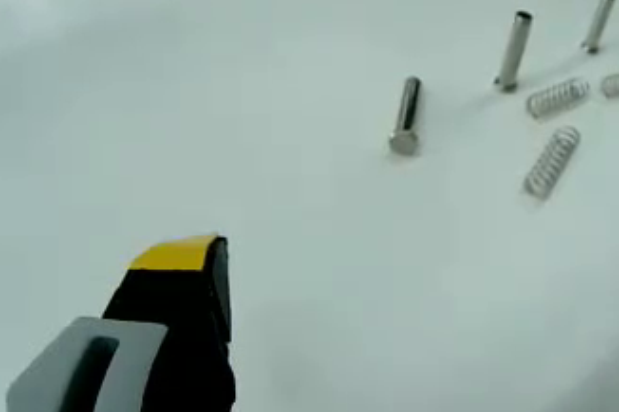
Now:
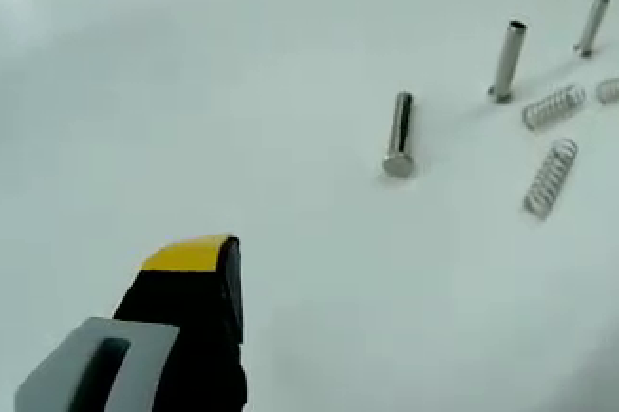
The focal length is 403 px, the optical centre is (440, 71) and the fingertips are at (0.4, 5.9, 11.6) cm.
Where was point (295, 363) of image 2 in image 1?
[290, 346]
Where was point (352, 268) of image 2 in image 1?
[352, 244]
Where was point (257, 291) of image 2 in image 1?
[256, 272]
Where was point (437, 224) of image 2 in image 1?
[438, 203]
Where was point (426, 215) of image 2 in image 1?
[427, 198]
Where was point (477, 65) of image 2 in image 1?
[484, 62]
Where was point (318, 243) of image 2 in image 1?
[319, 220]
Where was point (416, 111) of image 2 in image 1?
[424, 95]
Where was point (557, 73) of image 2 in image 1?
[562, 67]
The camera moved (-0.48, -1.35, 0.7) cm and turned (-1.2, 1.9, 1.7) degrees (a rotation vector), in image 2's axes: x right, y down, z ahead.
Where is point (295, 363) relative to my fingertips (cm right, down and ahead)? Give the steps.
Match in image 1: (290, 346)
Lens distortion: too large to triangulate
Depth by eye ≈ 12.4 cm
Right of the camera ≈ -5.9 cm
Down from the camera ≈ 11.9 cm
From the fingertips = (right, down, depth) - fingertips = (-5.9, 11.9, 12.4) - (0.4, 5.9, 11.6) = (-6.3, 6.0, 0.8) cm
Between the fingers? no
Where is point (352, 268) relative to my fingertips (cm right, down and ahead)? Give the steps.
Match in image 1: (352, 244)
Lens distortion: too large to triangulate
Depth by eye ≈ 16.5 cm
Right of the camera ≈ -4.0 cm
Down from the camera ≈ 9.0 cm
From the fingertips = (right, down, depth) - fingertips = (-4.0, 9.0, 16.5) - (0.4, 5.9, 11.6) = (-4.4, 3.1, 4.9) cm
Between the fingers? no
